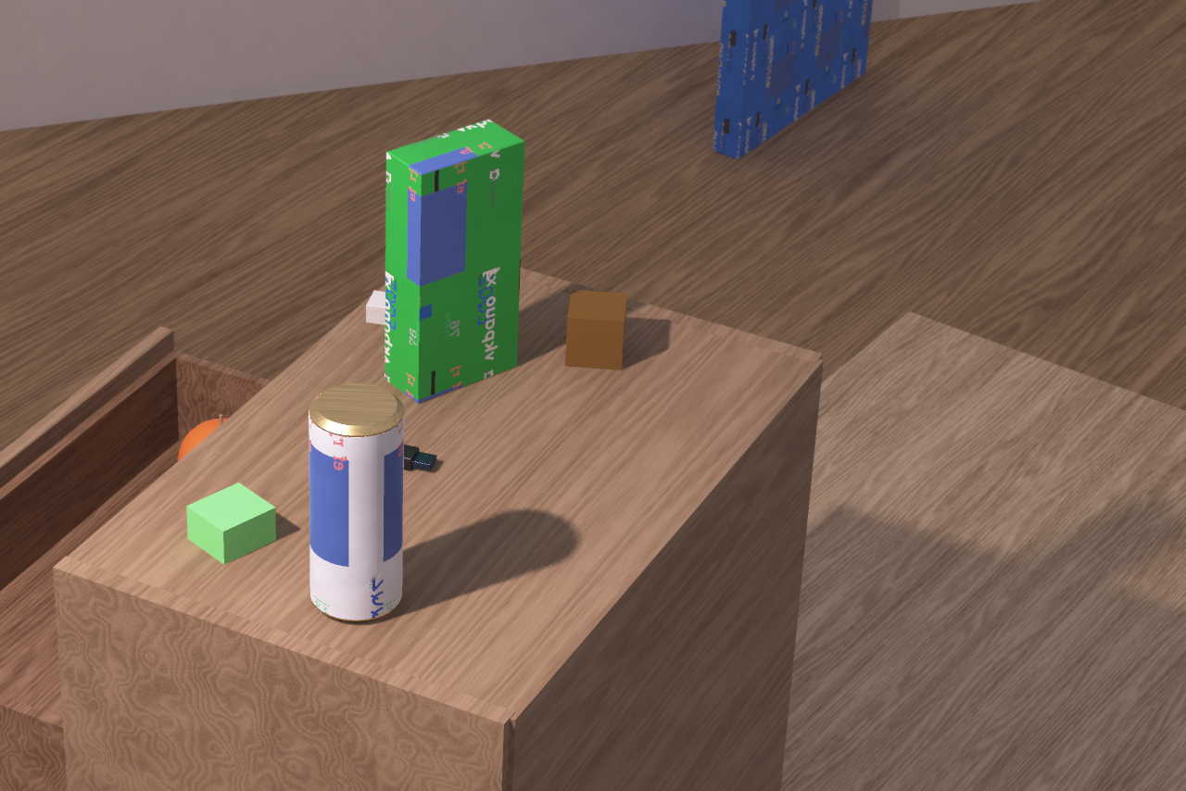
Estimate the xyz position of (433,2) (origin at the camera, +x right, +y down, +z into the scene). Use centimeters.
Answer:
(-27.9, -68.6, 513.1)

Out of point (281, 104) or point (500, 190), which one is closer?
point (500, 190)

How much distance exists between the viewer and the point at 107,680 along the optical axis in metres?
1.742

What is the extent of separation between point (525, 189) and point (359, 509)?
3250 mm

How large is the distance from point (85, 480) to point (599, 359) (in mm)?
424

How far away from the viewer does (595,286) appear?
15.089ft

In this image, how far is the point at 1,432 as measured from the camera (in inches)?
164.26

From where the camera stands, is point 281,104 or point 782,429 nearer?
point 782,429

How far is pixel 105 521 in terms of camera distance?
83.95 inches

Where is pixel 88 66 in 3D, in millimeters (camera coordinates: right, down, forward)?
(-850, -555, 4956)

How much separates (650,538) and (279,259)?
2921mm

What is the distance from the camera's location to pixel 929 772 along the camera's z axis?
2.468 meters

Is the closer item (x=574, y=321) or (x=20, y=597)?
(x=574, y=321)

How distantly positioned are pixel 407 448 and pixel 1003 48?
3.754 metres

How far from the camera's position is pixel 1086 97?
5253 millimetres

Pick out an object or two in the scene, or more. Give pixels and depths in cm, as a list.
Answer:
- block (231, 523): 172.3 cm
- can (356, 501): 163.6 cm

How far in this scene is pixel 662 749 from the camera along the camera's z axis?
1.870 meters

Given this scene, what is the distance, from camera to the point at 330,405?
1.631 metres
